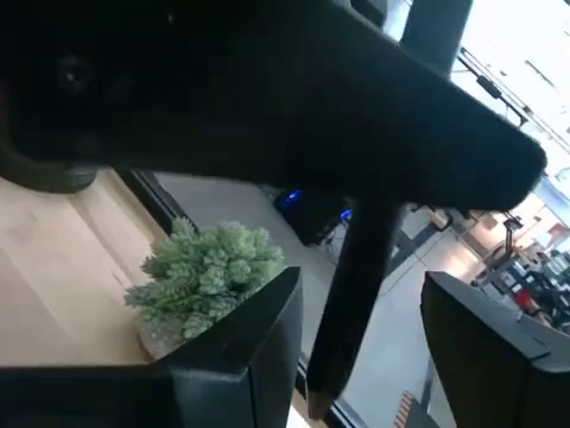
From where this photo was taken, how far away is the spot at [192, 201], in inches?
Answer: I'd estimate 91.7 inches.
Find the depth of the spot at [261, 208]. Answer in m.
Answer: The depth is 2.901 metres.
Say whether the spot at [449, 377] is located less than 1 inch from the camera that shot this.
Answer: No.
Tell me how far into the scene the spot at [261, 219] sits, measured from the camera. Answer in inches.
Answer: Looks like 108.8 inches.
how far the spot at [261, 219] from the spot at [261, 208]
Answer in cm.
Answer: About 15.8 centimetres, straight-line.
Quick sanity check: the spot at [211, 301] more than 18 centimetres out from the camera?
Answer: Yes.
